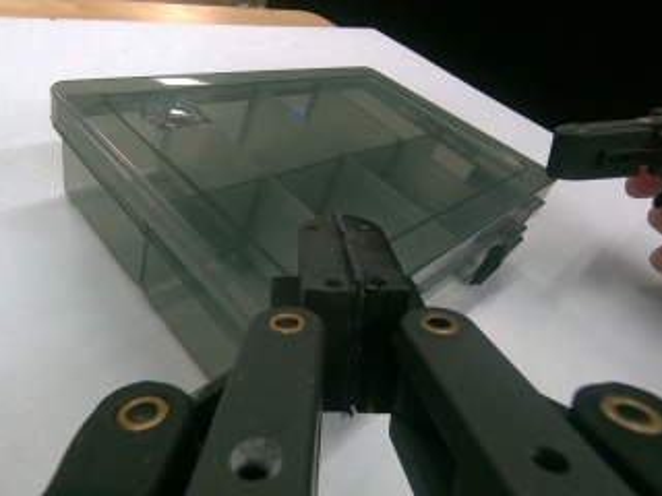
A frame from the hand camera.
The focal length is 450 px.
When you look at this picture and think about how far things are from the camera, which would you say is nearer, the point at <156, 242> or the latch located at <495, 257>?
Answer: It's the point at <156, 242>.
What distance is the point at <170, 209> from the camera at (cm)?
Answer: Roughly 13.0 centimetres from the viewpoint.
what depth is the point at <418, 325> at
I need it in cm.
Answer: Somewhere near 7.6 centimetres.
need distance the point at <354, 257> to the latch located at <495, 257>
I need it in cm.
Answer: I'd say 15.0 centimetres.
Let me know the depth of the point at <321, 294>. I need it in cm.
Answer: About 8.2 centimetres from the camera.
